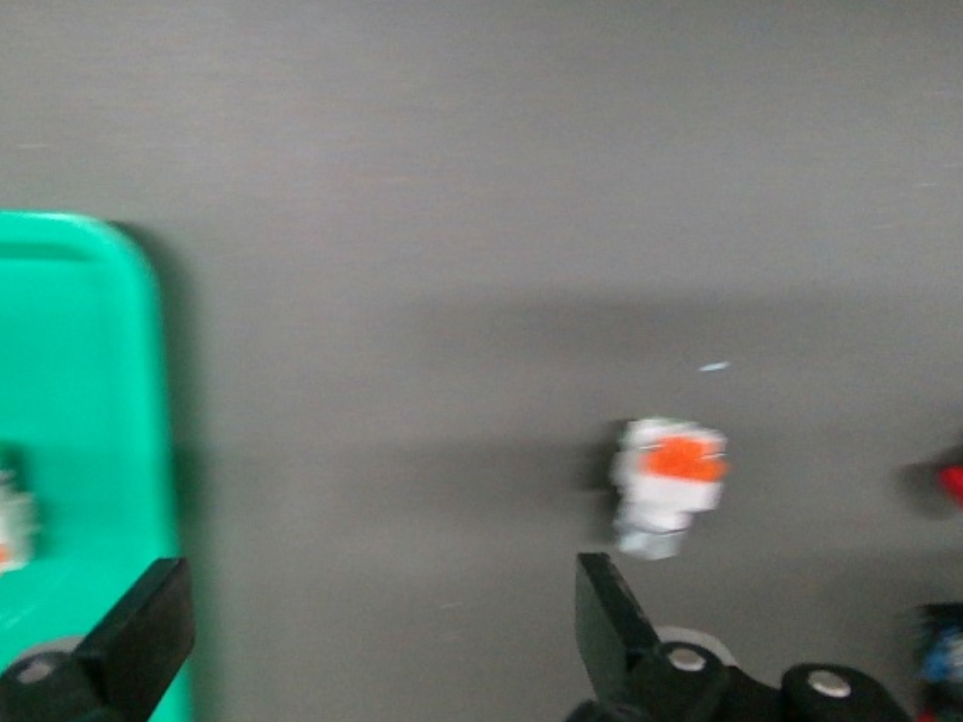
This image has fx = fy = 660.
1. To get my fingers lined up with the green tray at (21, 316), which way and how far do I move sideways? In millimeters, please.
For the green tray at (21, 316): 187 millimeters to the left.
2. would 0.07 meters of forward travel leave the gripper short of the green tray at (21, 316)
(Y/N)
Y
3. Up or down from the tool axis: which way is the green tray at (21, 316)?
To aim directly at the green tray at (21, 316), the end effector must shift, in its own frame, up.
